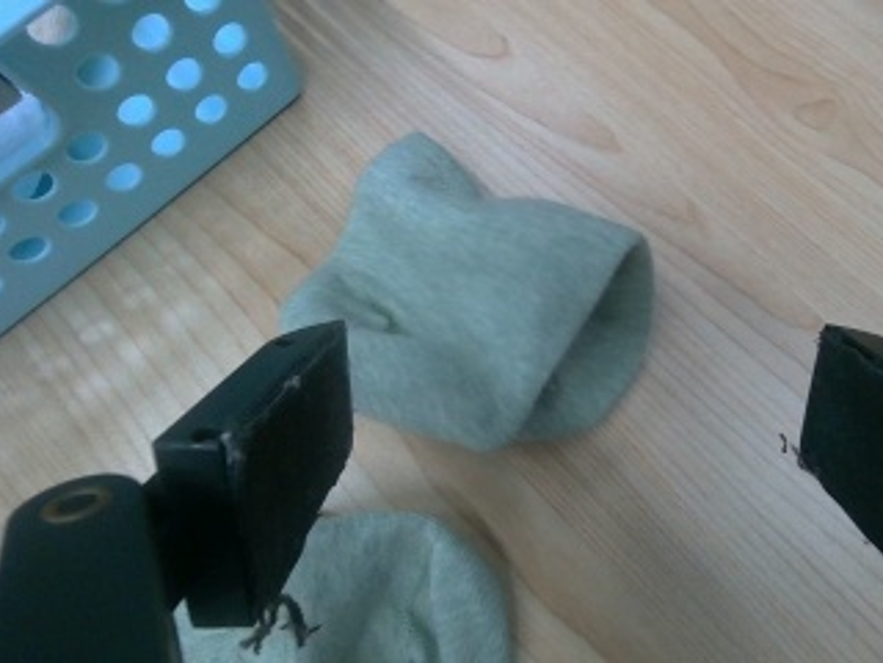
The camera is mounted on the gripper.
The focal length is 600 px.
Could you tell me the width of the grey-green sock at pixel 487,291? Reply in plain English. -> roughly 2.4in
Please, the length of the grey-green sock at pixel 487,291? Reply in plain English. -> My estimate is 3.6in.
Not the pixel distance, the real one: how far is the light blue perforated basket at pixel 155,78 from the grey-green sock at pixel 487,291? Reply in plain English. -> About 3.9in.
